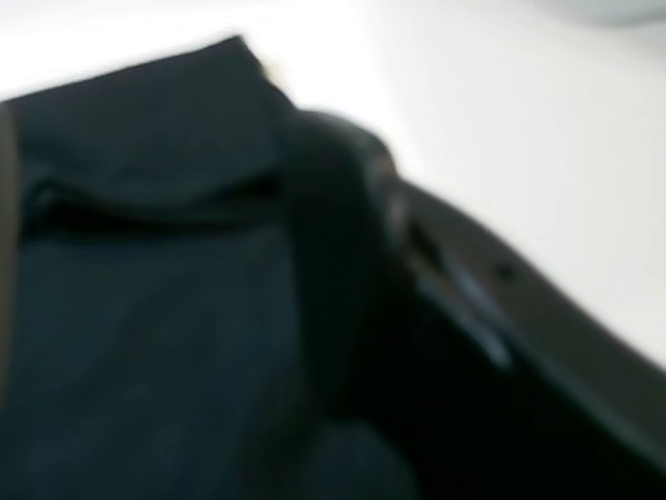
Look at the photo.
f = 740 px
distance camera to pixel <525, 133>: 13 inches.
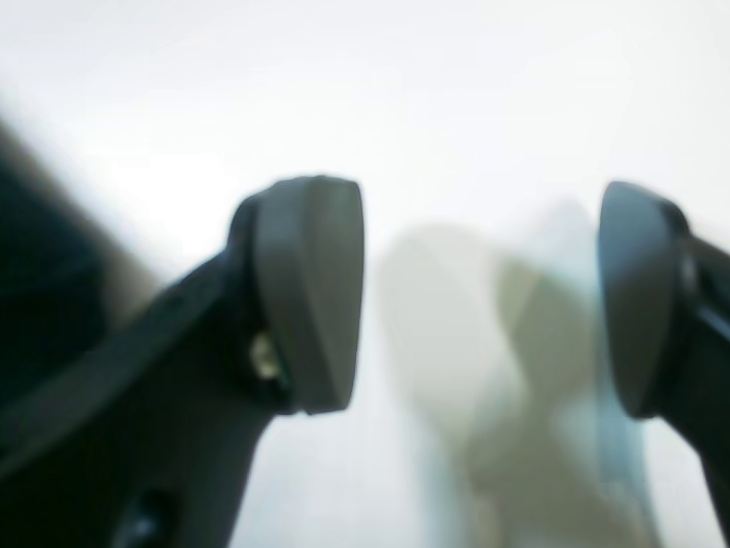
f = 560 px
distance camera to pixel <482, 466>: 5 inches.
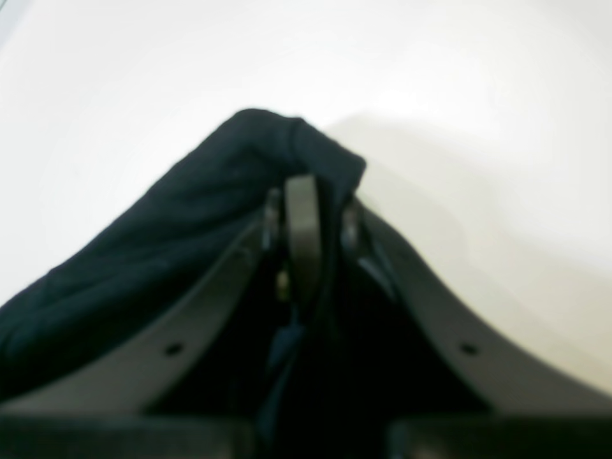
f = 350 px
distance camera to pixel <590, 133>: 3 inches.
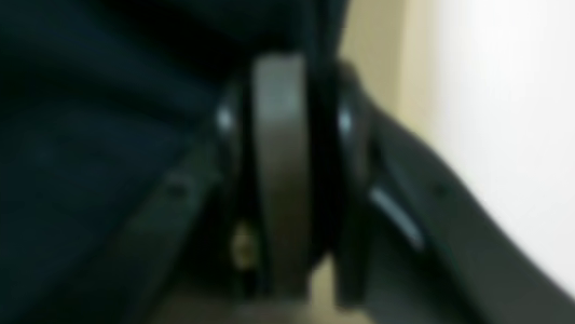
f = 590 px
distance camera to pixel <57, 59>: 6 inches.
